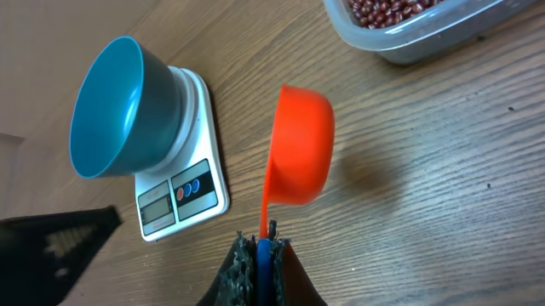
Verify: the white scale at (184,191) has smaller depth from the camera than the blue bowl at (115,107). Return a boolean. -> True
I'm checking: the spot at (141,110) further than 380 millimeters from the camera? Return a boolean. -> False
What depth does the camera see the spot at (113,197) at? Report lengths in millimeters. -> Around 458 millimeters
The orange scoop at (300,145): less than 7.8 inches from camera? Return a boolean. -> True
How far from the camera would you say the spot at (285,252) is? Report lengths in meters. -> Around 0.079 meters
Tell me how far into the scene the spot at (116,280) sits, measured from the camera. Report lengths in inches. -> Around 15.9 inches
